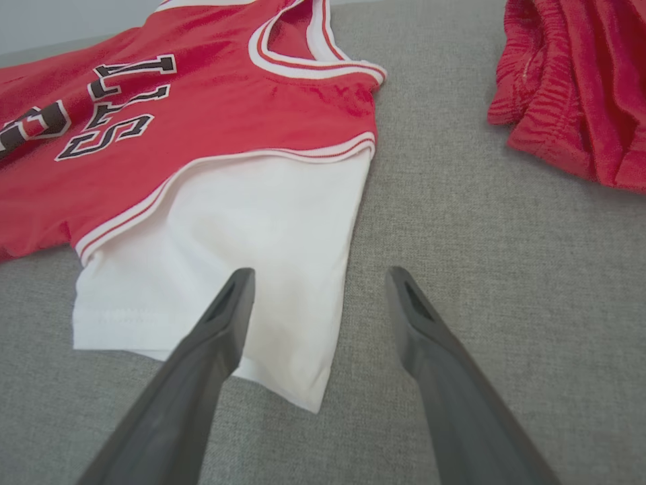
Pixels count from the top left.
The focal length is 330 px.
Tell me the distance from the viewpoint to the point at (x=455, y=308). Its depth is about 13.0 cm.
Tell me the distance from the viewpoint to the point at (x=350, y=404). Its depth is about 12.0 cm.
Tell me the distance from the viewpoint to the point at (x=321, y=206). Its depth is about 15.2 cm.
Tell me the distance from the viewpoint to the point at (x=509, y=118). Its depth is about 15.7 cm.
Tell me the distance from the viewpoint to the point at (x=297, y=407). Its depth is about 12.2 cm.
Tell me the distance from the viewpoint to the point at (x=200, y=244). Its depth is about 14.8 cm.
